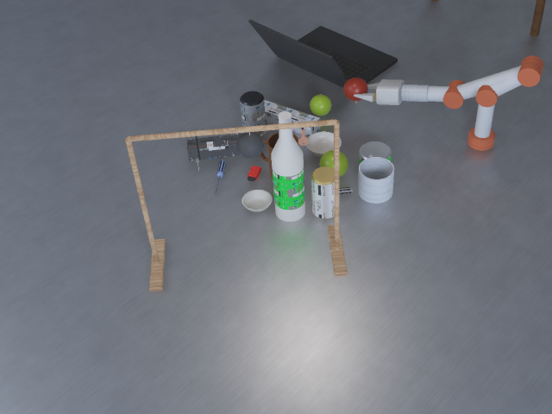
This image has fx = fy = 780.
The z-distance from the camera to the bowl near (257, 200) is 2.01 meters.
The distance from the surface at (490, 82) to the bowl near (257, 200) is 0.66 meters.
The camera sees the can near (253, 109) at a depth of 2.13 meters.
